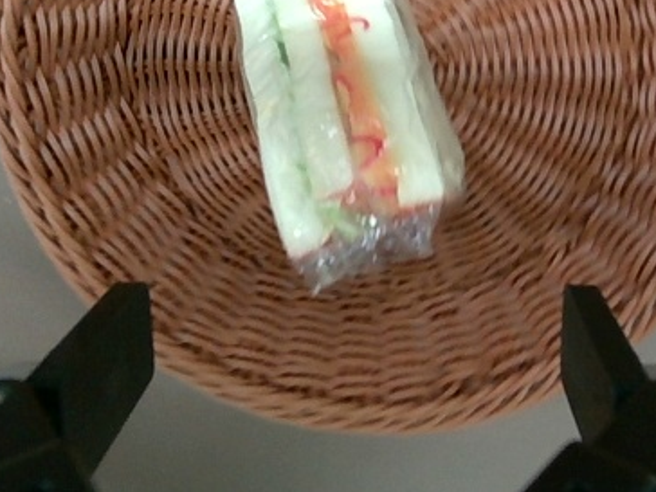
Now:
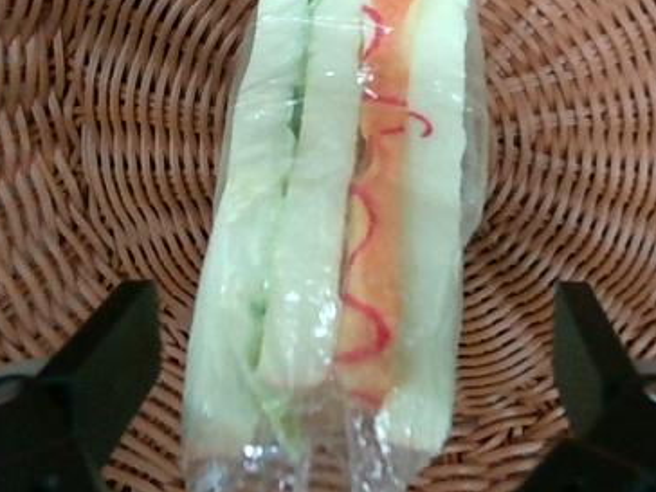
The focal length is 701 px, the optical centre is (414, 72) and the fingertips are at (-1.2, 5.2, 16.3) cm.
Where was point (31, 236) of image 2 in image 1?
[166, 246]
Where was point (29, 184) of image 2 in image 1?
[149, 212]
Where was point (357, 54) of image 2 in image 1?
[306, 1]
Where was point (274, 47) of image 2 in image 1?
[253, 22]
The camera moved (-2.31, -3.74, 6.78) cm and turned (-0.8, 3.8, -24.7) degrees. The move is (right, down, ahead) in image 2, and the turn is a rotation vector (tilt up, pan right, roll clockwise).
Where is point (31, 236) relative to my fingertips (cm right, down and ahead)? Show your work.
Same point in image 1: (166, 246)
Lens distortion: small
Corrected for the turn = (166, 246) rotated by (0.8, -3.8, 24.7) degrees = (64, 108)
Parallax in y = 108 - 236 = -128 px
Pixels from centre = 108 - 72 = 36 px
Depth = (focal length · move down - pixels from centre · move ahead) / parallax = (701 · (-3.74) - 36 · 6.78) / (-128) = (-2621.74 - 244.08) / (-128) = -2865.82 / (-128) = 22.4 cm
Right of the camera = (x - centre x) · depth / focal length = (31 - 414) · 22.4 / 701 = -12.2 cm
Down from the camera = (y - centre y) · depth / focal length = (236 - 72) · 22.4 / 701 = 5.2 cm
From the fingertips = (right, down, depth) - fingertips = (-12.2, 5.2, 22.4) - (-1.2, 5.2, 16.3) = (-11.0, 0.0, 6.1) cm
Is that point where the fingertips would close? no
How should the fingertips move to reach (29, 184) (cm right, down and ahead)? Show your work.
Same point in image 1: (149, 212)
Lens distortion: small
Corrected for the turn = (149, 212) rotated by (0.8, -3.8, 24.7) degrees = (63, 69)
Parallax in y = 69 - 184 = -115 px
Pixels from centre = 69 - 72 = -3 px
Depth = (focal length · move down - pixels from centre · move ahead) / parallax = (701 · (-3.74) - (-3) · 6.78) / (-115) = (-2621.74 - (-20.34)) / (-115) = -2601.4 / (-115) = 22.6 cm
Right of the camera = (x - centre x) · depth / focal length = (29 - 414) · 22.6 / 701 = -12.4 cm
Down from the camera = (y - centre y) · depth / focal length = (184 - 72) · 22.6 / 701 = 3.6 cm
From the fingertips = (right, down, depth) - fingertips = (-12.4, 3.6, 22.6) - (-1.2, 5.2, 16.3) = (-11.2, -1.6, 6.3) cm
Is that point where the fingertips would close? no
